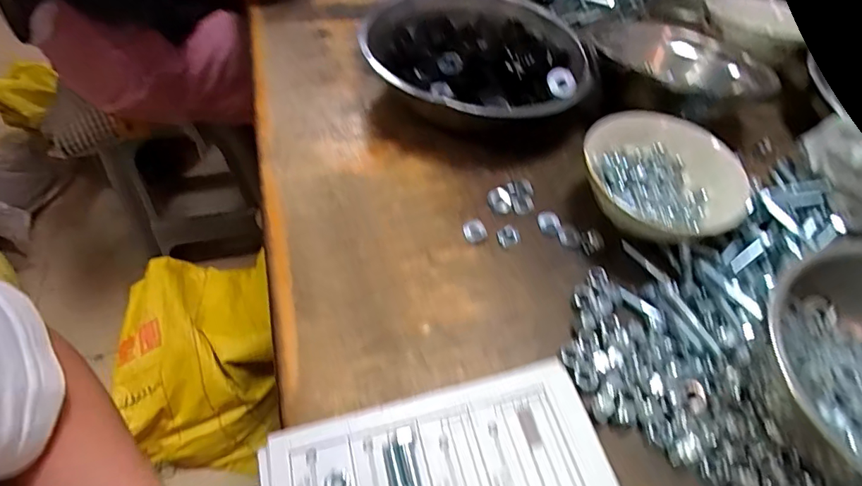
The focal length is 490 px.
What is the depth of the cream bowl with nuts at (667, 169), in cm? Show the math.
Endpoints: (587, 178), (749, 179)
Physical size ≈ 15.4 cm
Size in pixels = √((749 − 587)² + (179 − 178)²) = 162 px
Distance from the camera = focal length × physical size / size in pixels = 490 × 15.4 / 162 = 46.6 cm
